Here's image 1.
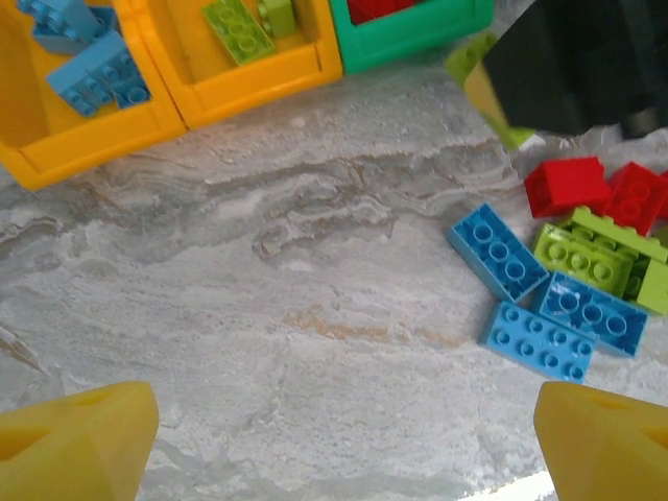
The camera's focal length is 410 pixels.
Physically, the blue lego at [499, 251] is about 6.5 cm in length.
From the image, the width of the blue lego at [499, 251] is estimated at 3.6 cm.
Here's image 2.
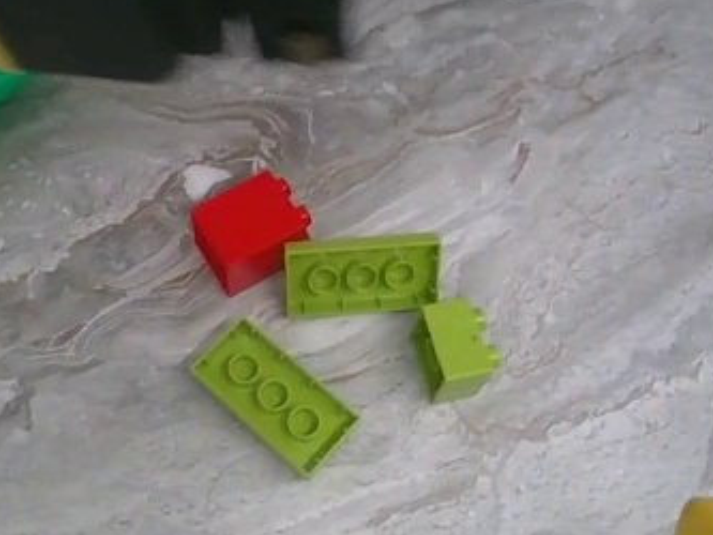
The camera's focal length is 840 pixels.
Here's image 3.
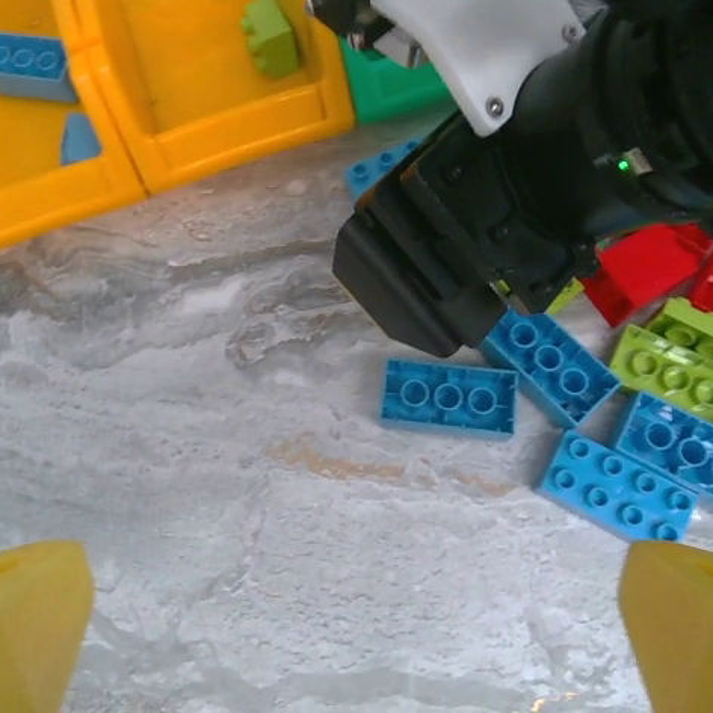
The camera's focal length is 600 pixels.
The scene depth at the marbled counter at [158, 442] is 30.8 cm.
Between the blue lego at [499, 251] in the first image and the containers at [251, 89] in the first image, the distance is 20.6 cm.
